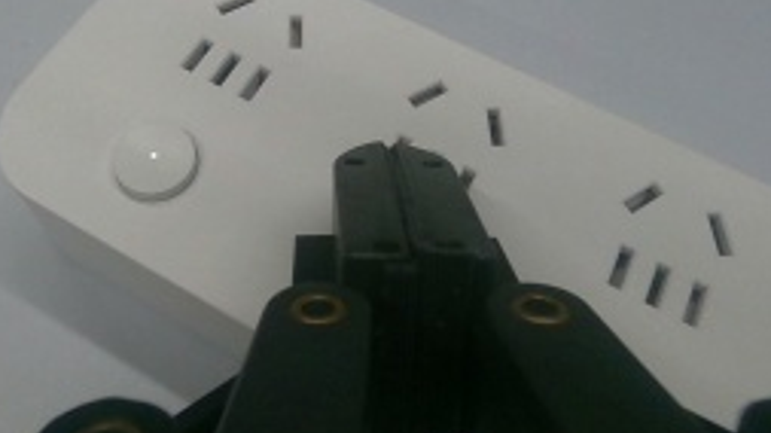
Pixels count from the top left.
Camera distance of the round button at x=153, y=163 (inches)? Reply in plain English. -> The round button at x=153, y=163 is at a depth of 4.5 in.
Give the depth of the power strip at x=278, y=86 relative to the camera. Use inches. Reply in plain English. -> Measured from the camera, the power strip at x=278, y=86 is 4.9 in away.
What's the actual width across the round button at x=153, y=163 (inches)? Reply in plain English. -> The round button at x=153, y=163 measures 0.6 in across.
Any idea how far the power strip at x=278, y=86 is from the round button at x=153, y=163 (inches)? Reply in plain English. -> From the power strip at x=278, y=86 to the round button at x=153, y=163 it is 1.1 in.
